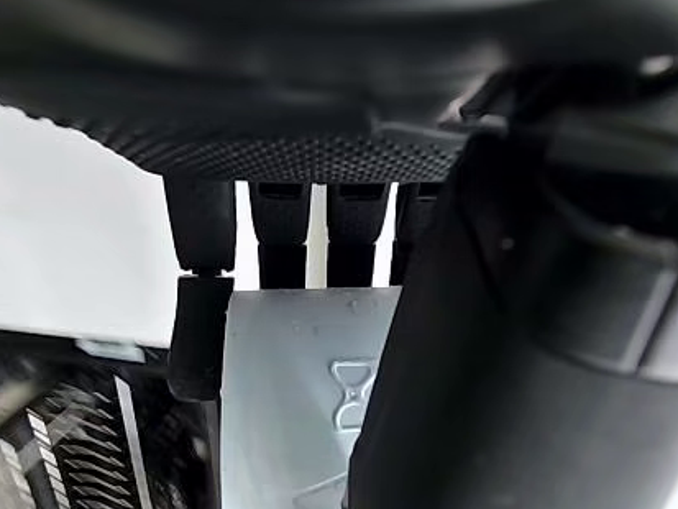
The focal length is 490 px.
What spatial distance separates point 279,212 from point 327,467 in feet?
0.212

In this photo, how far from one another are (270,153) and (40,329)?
17.83 inches

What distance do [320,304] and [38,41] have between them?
81 mm

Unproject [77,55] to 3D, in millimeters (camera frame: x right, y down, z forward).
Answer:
(-24, -18, 48)

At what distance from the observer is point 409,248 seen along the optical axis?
0.140 meters

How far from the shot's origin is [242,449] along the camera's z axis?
10.4 cm

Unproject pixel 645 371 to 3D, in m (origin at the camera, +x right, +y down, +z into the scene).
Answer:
(0.026, 0.010, 0.042)

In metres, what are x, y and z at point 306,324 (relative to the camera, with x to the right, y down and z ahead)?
(-0.008, 0.016, 0.113)

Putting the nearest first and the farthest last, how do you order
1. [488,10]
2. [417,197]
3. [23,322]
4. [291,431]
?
1. [488,10]
2. [291,431]
3. [417,197]
4. [23,322]

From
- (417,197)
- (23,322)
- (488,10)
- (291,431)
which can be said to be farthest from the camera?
(23,322)

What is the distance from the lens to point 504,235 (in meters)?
0.045

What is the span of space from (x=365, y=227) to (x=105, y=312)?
35.6 cm

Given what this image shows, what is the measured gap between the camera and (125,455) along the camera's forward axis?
503 mm

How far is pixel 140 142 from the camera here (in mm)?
76

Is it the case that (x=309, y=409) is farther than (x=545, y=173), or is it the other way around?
(x=309, y=409)

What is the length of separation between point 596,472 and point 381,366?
2.8 cm

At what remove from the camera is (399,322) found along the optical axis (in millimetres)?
61

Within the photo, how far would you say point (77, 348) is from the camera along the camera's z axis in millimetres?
442

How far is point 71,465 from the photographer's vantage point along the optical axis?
0.522 m

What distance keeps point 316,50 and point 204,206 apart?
0.078m

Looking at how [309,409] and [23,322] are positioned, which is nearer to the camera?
[309,409]

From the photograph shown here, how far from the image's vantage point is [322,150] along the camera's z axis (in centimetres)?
7.9

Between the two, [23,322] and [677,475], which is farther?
[23,322]
